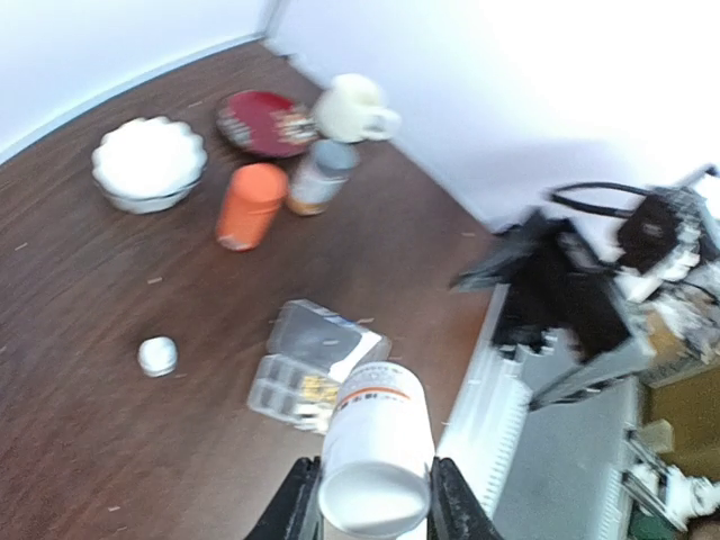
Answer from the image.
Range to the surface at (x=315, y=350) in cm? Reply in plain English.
43.4 centimetres, roughly.

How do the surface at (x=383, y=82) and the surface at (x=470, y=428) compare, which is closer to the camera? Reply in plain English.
The surface at (x=470, y=428).

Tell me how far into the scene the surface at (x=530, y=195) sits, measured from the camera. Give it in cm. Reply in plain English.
About 71.9 centimetres from the camera.

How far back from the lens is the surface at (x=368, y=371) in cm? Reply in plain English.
That's 12.8 centimetres.

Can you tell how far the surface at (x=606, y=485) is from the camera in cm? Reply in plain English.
61.1 centimetres or so.

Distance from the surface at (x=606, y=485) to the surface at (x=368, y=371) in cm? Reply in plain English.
It comes to 79.8 centimetres.

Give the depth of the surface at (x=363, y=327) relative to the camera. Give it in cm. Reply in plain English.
49.9 centimetres.

